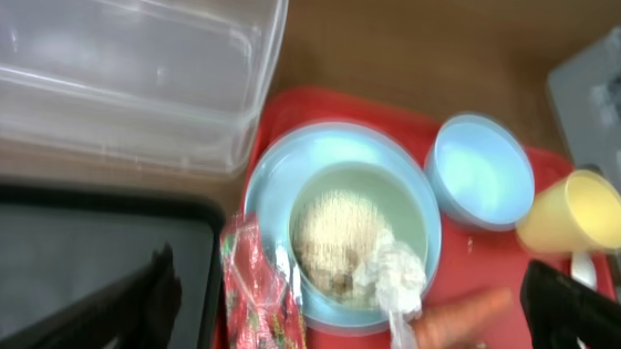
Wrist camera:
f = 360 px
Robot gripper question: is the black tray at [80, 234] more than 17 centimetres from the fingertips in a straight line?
Yes
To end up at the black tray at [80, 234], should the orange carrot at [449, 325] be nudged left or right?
Left
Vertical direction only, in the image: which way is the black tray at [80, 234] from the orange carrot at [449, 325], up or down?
Up
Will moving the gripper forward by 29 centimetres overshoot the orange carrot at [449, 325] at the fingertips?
Yes
